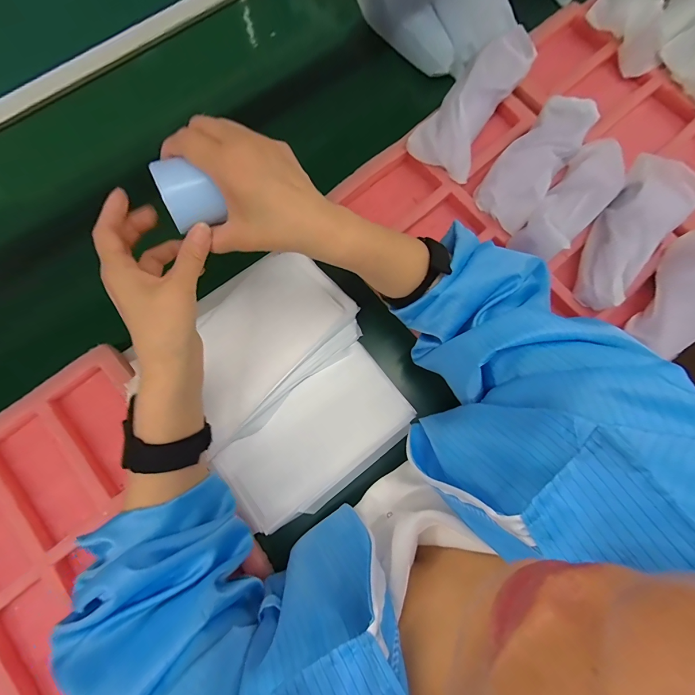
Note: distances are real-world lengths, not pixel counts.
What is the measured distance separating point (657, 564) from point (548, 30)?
0.727 meters

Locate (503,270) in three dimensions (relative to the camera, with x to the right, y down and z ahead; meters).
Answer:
(0.147, -0.073, 0.318)

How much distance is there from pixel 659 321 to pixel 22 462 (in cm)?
74.3

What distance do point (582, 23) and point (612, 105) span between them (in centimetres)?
12.2

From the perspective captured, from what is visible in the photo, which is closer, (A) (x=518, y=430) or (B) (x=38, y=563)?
(A) (x=518, y=430)

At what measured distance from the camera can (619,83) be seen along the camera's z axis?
499 mm

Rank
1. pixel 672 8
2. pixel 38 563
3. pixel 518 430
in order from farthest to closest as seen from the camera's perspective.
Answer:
pixel 672 8, pixel 38 563, pixel 518 430

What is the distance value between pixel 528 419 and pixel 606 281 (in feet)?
0.849

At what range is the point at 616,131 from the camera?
52.6 cm

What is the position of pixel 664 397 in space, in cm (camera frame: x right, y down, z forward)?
(18.2, 2.8, 19.3)

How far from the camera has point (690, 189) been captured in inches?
15.27

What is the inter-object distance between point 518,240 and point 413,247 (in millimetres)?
172

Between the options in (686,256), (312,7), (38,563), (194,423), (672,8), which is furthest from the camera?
(312,7)

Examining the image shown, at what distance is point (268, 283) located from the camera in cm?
40.8

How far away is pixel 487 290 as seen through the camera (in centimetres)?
32.0

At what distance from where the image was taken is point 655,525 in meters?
0.157

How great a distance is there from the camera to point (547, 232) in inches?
14.93

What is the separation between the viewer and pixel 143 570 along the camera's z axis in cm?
24.3

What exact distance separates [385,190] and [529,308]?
26.8 centimetres

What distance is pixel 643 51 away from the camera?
472mm

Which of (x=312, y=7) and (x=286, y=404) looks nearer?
(x=286, y=404)

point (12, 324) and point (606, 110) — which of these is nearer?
point (606, 110)

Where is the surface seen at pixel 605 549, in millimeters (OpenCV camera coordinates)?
(125, 99, 164)
